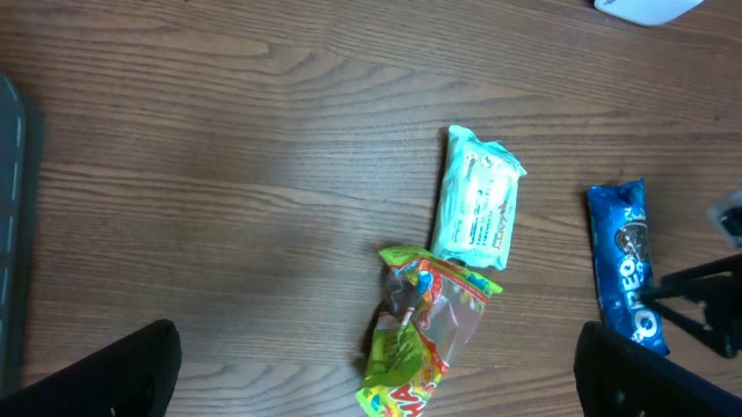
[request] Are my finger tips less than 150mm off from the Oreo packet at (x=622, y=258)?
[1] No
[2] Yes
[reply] 1
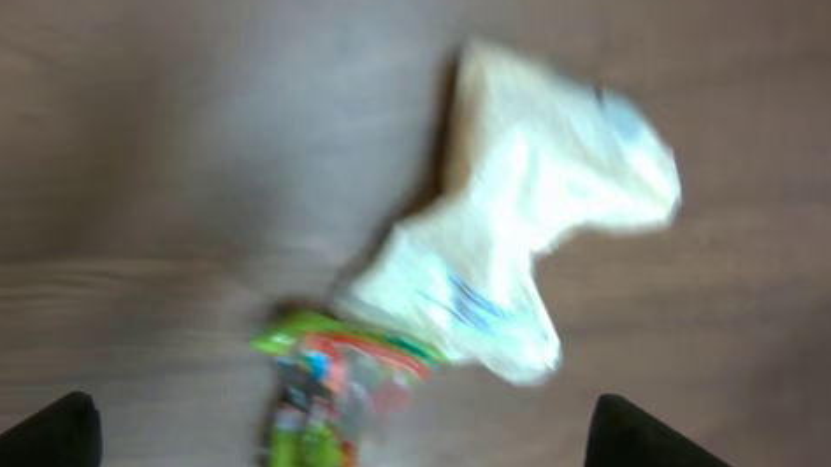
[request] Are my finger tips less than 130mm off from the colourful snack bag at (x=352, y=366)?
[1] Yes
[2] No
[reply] 2
